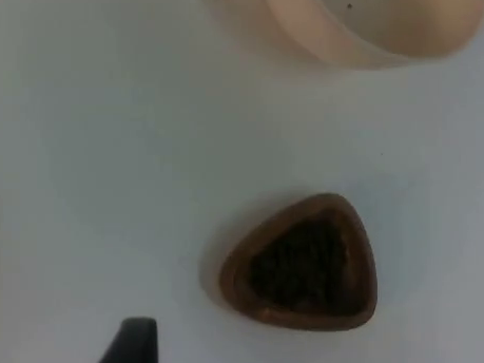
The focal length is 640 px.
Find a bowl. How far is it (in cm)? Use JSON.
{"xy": [355, 299], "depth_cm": 36.3}
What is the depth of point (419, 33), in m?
0.401
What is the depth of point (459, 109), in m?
0.445
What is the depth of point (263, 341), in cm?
35.3
